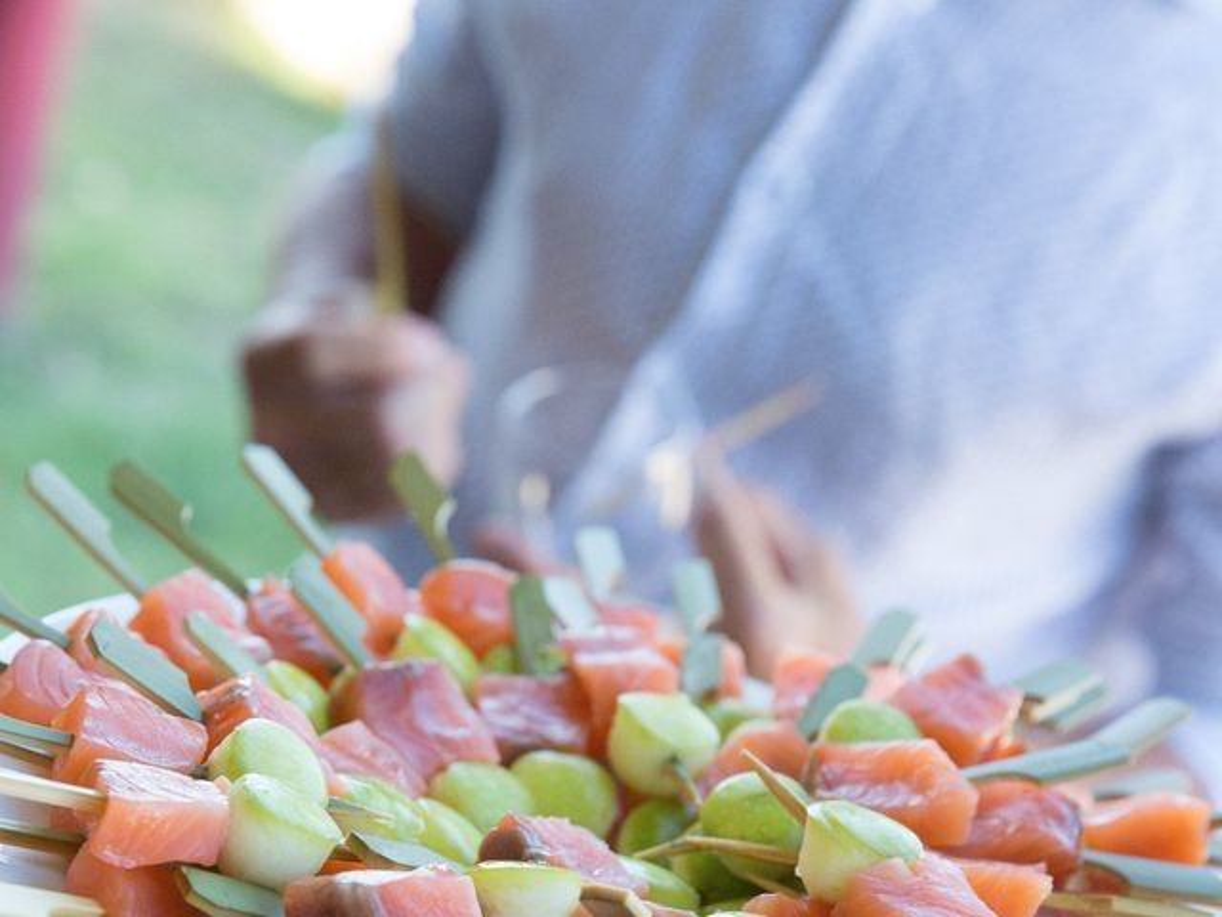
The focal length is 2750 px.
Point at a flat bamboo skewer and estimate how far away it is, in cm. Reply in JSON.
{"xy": [388, 224], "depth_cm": 107.5}
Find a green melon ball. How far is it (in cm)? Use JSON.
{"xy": [275, 833], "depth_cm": 57.2}
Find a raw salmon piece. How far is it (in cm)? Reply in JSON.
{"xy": [902, 786], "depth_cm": 63.6}
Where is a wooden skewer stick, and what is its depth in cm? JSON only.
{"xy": [726, 436], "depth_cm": 94.6}
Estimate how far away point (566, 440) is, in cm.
102.9
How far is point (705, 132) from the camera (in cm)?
100.6
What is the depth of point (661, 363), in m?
1.004
